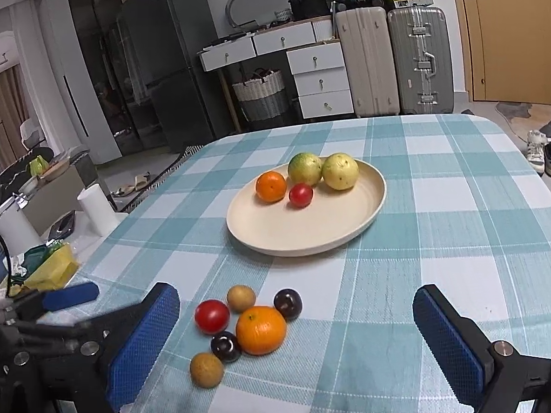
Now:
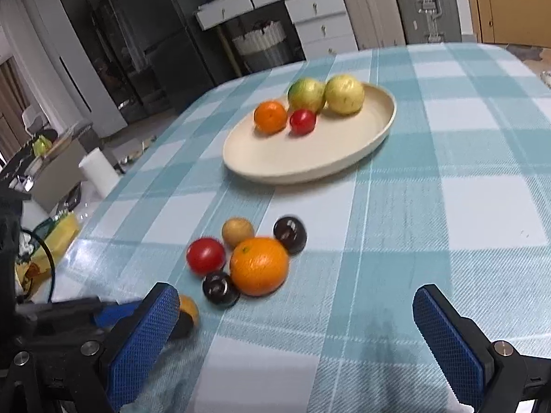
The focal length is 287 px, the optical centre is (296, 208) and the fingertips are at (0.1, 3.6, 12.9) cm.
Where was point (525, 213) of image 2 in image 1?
[492, 290]
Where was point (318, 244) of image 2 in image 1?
[311, 314]
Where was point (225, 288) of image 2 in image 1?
[231, 347]
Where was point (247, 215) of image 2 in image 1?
[248, 282]
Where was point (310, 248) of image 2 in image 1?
[304, 316]
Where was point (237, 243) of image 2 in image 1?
[243, 309]
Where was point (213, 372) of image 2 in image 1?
out of view
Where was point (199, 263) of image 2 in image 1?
[207, 323]
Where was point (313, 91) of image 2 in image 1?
[312, 166]
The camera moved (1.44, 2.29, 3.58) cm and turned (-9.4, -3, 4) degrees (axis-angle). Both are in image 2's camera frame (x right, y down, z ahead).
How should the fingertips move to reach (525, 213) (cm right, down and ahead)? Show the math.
Match in image 1: (492, 290)
Lens distortion: too large to triangulate
Depth by eye ≈ 16.0 cm
Right of the camera ≈ 16.8 cm
Down from the camera ≈ 0.3 cm
From the fingertips = (right, down, depth) − fingertips = (16.8, 0.3, 16.0) − (0.1, 3.6, 12.9) = (16.7, -3.3, 3.1) cm
Between the fingers? no
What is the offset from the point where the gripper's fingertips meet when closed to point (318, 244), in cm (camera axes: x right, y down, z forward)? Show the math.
Match in image 1: (311, 314)
Lens distortion: too large to triangulate
Depth by eye ≈ 20.8 cm
Right of the camera = (x − centre x) × depth ÷ focal length = (318 − 296) × 20.8 ÷ 287 = 1.6 cm
Down from the camera = (y − centre y) × depth ÷ focal length = (244 − 208) × 20.8 ÷ 287 = 2.6 cm
From the fingertips = (right, down, depth) − fingertips = (1.6, 2.6, 20.8) − (0.1, 3.6, 12.9) = (1.5, -1.0, 7.9) cm
Between the fingers? no
